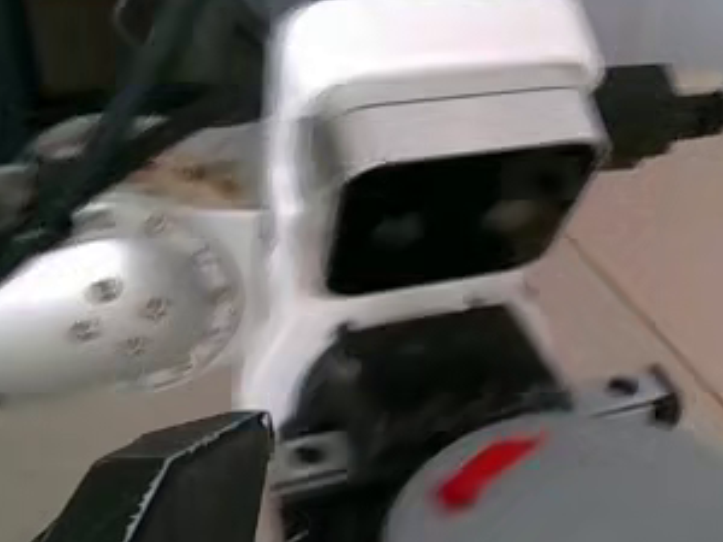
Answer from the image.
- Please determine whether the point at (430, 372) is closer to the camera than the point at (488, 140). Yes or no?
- No.
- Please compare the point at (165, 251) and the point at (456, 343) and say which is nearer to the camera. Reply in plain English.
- The point at (456, 343), it seems.
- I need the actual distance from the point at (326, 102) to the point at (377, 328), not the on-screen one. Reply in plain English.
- Around 48 mm, point to point.
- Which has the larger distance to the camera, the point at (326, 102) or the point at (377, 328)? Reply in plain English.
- Looks like the point at (377, 328).
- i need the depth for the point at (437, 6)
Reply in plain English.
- About 136 mm from the camera.
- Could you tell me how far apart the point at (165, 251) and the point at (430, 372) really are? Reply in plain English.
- Close to 94 mm.
